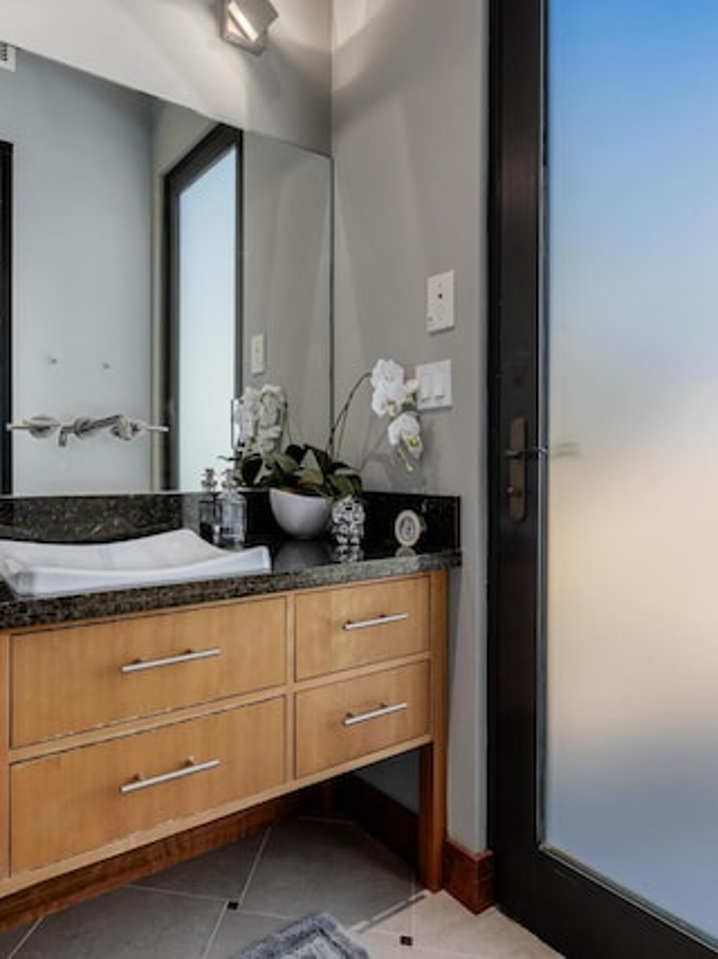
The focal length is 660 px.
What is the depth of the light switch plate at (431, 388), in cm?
163.4
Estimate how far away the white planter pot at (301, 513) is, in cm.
180.6
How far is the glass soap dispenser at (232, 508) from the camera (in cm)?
173.5
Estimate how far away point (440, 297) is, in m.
1.617
